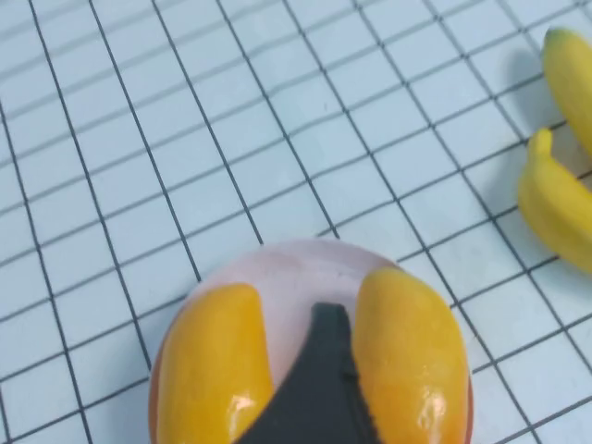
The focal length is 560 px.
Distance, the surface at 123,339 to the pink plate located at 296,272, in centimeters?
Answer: 12.3
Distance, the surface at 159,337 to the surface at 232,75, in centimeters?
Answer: 21.2
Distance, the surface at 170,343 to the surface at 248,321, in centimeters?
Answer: 4.7
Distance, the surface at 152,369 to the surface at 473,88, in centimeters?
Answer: 29.3
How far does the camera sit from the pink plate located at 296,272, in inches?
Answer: 14.4
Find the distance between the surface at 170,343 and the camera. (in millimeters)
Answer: 323
